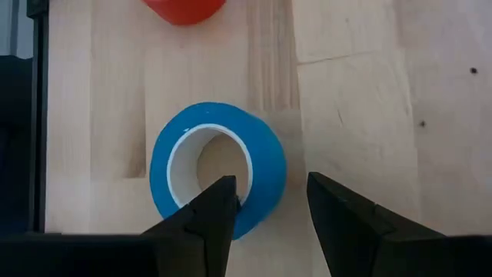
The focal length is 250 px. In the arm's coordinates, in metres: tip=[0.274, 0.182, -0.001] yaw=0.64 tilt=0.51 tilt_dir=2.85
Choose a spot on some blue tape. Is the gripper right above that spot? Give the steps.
Blue tape: at (217, 166)
Where the gripper would land: (271, 182)
Gap right in the picture ~ -0.029 m
Gap up in the picture ~ 0.006 m
Picture right, in the arm's axes = (cos(yaw), sin(yaw)) = (cos(0.64), sin(0.64)) = (0.802, 0.597)
Picture up, in the arm's axes = (-sin(yaw), cos(yaw)) = (-0.597, 0.802)
Move = gap right * picture right + gap up * picture up = -0.029 * (0.802, 0.597) + 0.006 * (-0.597, 0.802) = (-0.027, -0.013) m
New position = tip + move = (0.274, 0.182) + (-0.027, -0.013) = (0.247, 0.169) m
Distance to move = sqrt((-0.027)**2 + (-0.013)**2) = 0.030 m
Lined up (within 0.02 m)? 0.030 >= 0.02, so no
